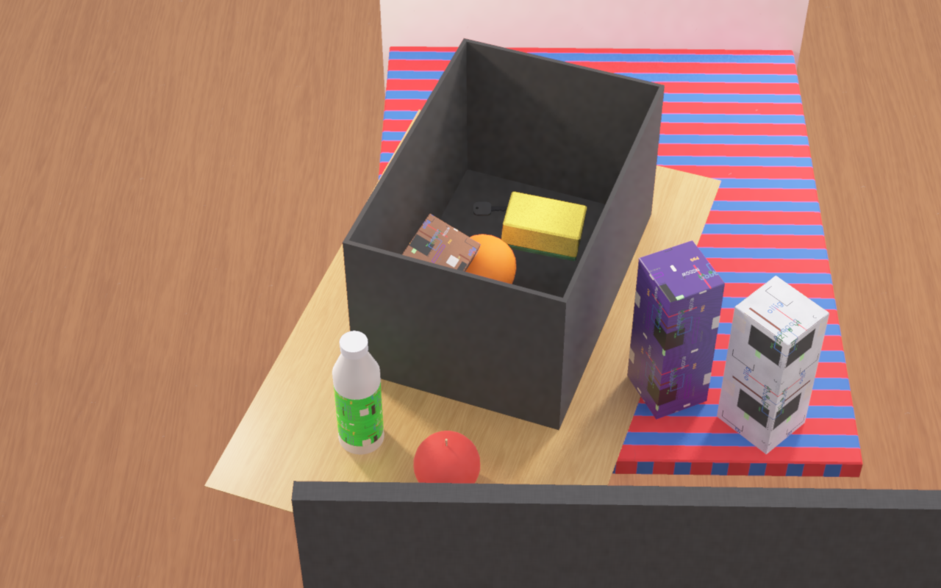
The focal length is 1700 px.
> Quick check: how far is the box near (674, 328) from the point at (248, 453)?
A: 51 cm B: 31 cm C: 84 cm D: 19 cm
A
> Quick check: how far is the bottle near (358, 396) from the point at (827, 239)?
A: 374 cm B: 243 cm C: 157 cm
C
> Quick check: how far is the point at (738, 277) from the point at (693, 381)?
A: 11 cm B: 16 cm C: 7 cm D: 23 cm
D
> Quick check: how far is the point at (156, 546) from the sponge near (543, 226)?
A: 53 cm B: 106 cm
B
